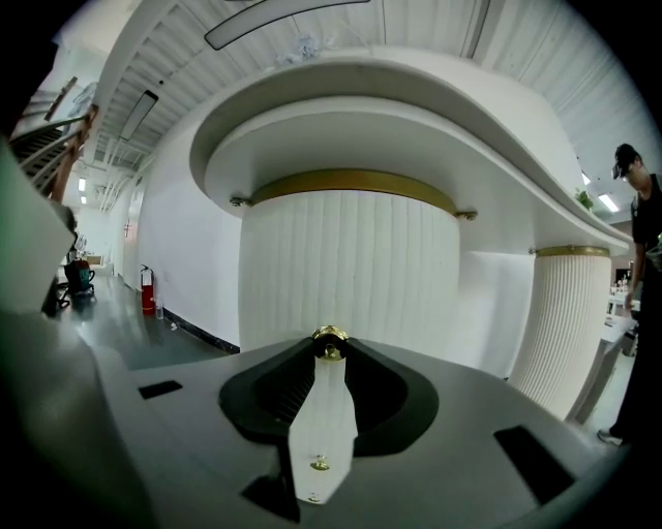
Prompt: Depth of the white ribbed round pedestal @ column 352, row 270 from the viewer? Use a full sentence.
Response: In camera coordinates, the white ribbed round pedestal @ column 352, row 270 has a depth of 12.3 centimetres.

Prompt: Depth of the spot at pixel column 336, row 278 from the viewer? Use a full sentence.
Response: In camera coordinates, the spot at pixel column 336, row 278 has a depth of 12.4 centimetres.

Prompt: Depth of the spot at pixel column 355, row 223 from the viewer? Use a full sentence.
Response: In camera coordinates, the spot at pixel column 355, row 223 has a depth of 12.3 centimetres.

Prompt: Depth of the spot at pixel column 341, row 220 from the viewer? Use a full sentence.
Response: In camera coordinates, the spot at pixel column 341, row 220 has a depth of 12.4 centimetres.

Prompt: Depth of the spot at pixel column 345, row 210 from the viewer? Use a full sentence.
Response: In camera coordinates, the spot at pixel column 345, row 210 has a depth of 12.3 centimetres.

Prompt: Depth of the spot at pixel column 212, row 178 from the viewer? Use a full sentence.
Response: In camera coordinates, the spot at pixel column 212, row 178 has a depth of 14.2 centimetres.

